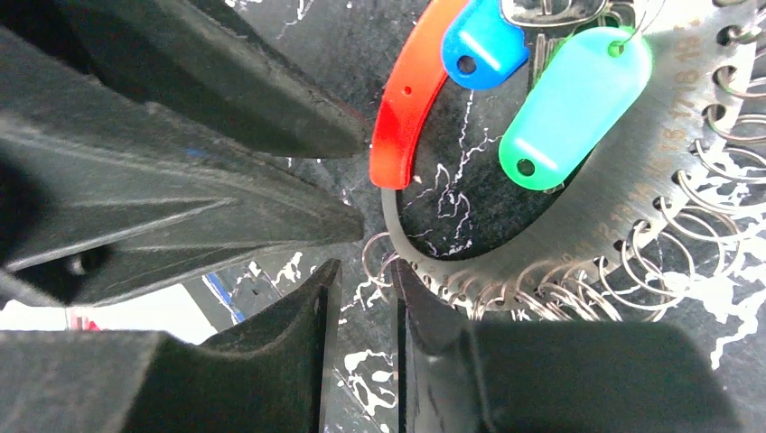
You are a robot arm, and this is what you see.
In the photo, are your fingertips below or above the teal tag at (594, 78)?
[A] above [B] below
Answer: [B] below
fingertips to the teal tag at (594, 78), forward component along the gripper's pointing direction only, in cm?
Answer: 0.7 cm
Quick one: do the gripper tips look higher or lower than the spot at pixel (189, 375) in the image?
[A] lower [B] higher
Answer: [B] higher
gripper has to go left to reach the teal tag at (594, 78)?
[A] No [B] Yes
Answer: [A] No
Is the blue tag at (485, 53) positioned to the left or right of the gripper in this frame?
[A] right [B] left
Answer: [A] right
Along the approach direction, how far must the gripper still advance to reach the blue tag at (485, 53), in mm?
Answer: 24 mm
